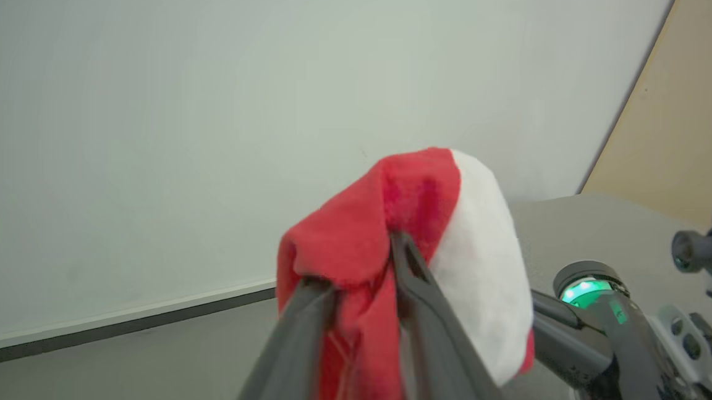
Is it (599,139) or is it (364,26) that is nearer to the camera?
(364,26)

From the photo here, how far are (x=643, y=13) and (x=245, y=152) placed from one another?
163.7cm

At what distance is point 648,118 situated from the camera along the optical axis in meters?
1.131

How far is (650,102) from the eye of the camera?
1132mm

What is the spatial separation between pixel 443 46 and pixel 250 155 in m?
0.552

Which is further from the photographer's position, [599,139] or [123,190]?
[599,139]

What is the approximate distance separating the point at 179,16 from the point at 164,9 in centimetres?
2.3

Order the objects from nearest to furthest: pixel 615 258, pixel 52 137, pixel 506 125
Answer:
pixel 52 137, pixel 615 258, pixel 506 125

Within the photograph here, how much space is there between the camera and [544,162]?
127.9 centimetres

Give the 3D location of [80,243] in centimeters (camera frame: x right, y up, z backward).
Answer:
(-52.5, -8.2, -55.4)

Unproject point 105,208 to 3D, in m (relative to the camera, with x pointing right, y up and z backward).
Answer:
(-0.469, -0.017, -0.554)

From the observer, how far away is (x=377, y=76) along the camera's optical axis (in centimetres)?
72.6

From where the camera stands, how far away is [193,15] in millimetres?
509

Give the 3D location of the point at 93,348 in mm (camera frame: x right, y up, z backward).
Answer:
(-598, -338, -643)

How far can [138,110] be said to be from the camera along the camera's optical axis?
0.523 meters

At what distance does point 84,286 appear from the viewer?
1.924 ft

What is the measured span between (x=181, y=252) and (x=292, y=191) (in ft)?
0.927

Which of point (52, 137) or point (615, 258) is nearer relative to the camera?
point (52, 137)

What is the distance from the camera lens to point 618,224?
79.7 cm

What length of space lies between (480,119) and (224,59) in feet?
2.481

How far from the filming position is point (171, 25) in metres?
0.499

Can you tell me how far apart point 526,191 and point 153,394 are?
1.446 metres

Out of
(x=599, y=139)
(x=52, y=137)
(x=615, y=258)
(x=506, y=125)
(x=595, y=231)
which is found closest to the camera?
(x=52, y=137)
